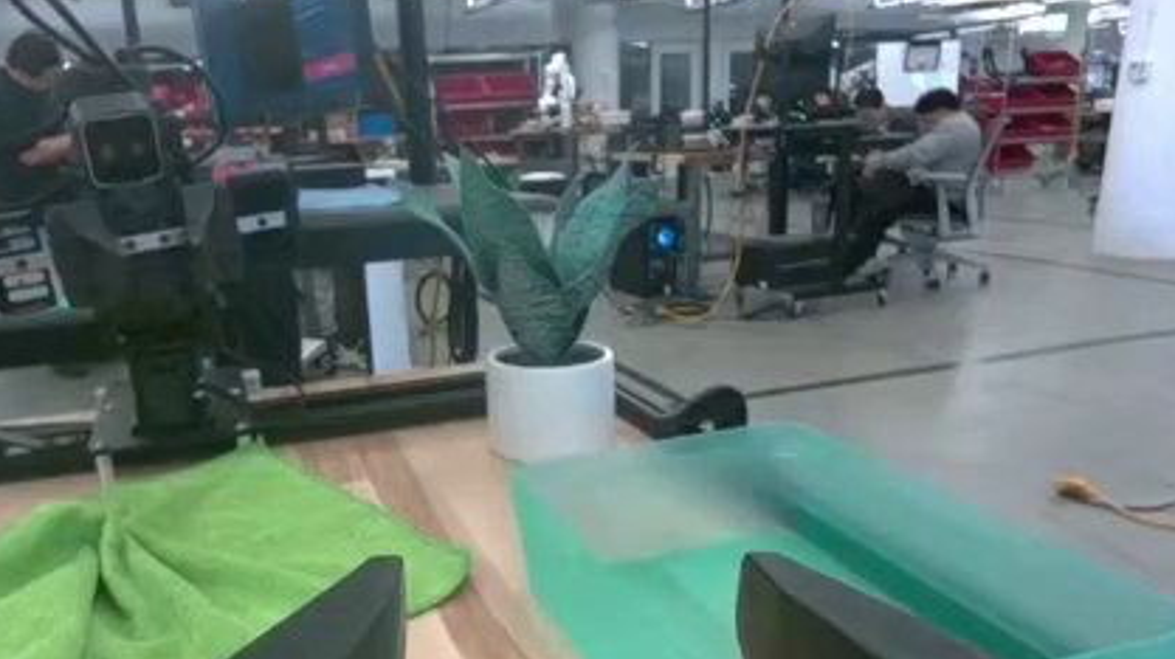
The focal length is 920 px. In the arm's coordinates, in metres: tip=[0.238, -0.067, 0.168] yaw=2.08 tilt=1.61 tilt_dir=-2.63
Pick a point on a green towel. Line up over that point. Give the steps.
Green towel: at (88, 595)
Spot straight below the gripper: below the image
Gap right in the image ≈ -0.219 m
Gap up in the image ≈ 0.332 m
Image right, in the arm's axes = (cos(yaw), sin(yaw)) = (cos(2.08), sin(2.08)) = (-0.487, 0.873)
Image up, in the arm's axes = (-sin(yaw), cos(yaw)) = (-0.873, -0.487)
Move = gap right × image right + gap up × image up = -0.219 × (-0.487, 0.873) + 0.332 × (-0.873, -0.487) = (-0.183, -0.353) m
Target = tip + move = (0.238, -0.067) + (-0.183, -0.353) = (0.055, -0.420) m
Length of the move = √((-0.183)² + (-0.353)²) = 0.398 m
Lined up before the move (within 0.02 m)? 0.398 ≥ 0.02, so no
